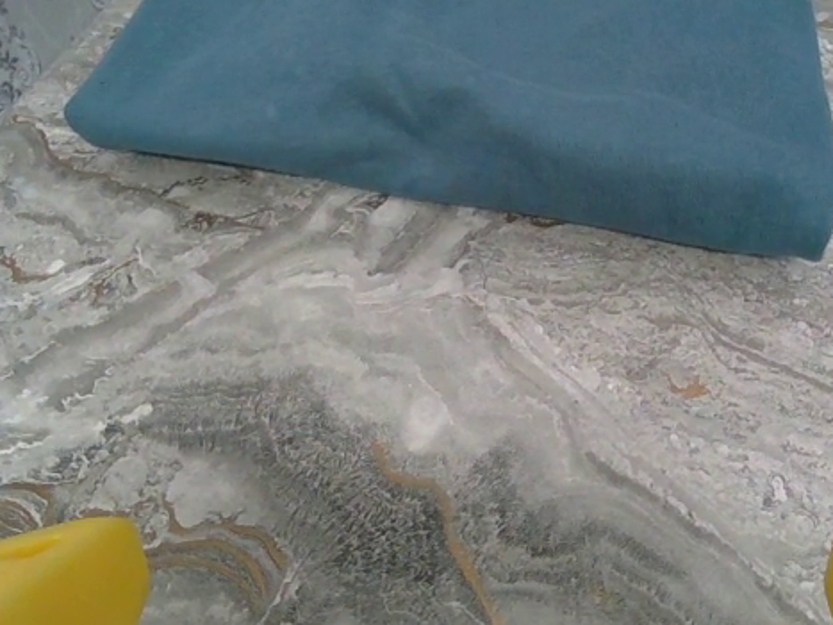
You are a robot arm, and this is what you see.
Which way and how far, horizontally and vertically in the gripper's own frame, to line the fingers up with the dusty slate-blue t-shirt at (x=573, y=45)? Right by 2.7 centimeters, up by 5.0 centimeters.
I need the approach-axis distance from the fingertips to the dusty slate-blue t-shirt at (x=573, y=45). 15.1 centimeters.
